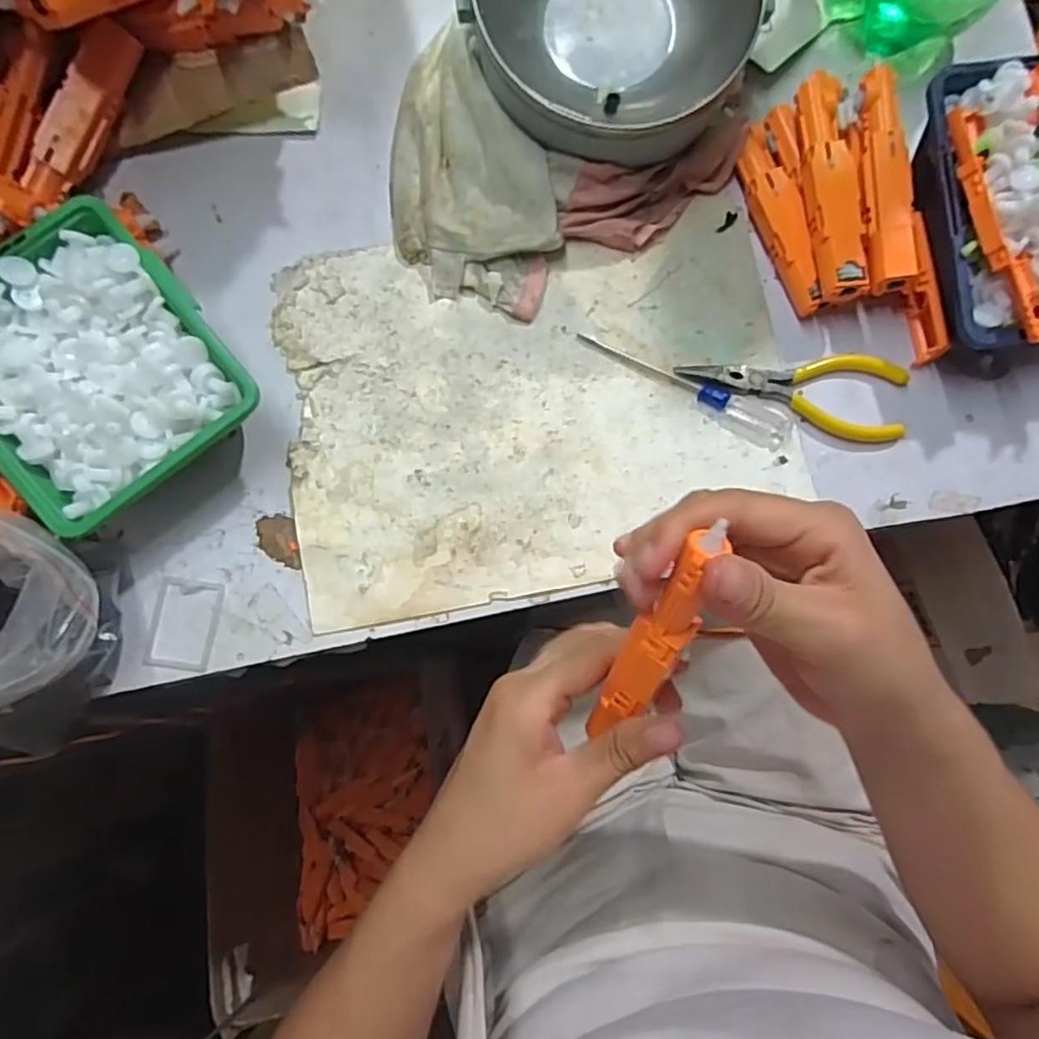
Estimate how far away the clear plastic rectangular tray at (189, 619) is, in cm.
32.8
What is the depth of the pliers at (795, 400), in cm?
36.0
